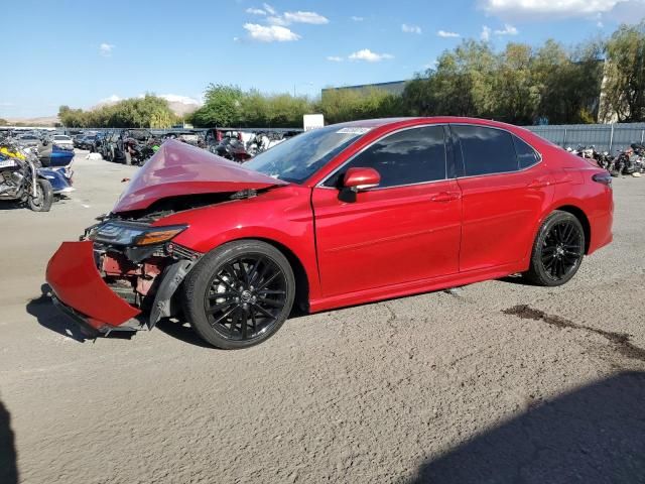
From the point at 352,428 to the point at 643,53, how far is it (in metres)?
42.6

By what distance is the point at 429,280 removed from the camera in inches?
171

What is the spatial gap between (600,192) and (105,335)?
4.69 m

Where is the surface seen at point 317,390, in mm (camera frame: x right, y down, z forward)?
(-27, 898, 3174)

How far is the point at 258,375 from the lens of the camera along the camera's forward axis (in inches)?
132

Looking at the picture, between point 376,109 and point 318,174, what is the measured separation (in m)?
60.7

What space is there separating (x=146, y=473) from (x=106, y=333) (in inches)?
52.0

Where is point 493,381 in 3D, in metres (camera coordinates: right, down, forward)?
(1.06, 0.87, 3.26)

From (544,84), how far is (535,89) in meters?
1.04

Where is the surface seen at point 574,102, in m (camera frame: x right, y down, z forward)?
(20.08, -11.10, 41.78)

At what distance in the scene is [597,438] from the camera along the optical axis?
105 inches

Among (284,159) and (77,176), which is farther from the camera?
(77,176)

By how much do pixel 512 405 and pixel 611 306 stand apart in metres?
2.19

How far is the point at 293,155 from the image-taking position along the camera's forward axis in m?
4.57

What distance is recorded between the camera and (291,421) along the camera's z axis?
284cm

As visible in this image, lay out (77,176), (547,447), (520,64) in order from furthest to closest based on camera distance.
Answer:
(520,64) → (77,176) → (547,447)

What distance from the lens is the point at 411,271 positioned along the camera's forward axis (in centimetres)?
422

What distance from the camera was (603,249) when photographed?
6.66 metres

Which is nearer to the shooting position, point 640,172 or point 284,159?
point 284,159

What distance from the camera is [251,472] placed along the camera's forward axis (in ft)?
7.98

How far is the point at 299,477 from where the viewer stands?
7.87ft

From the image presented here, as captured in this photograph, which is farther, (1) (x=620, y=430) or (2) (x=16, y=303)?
(2) (x=16, y=303)

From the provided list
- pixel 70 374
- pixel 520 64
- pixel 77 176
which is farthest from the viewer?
pixel 520 64
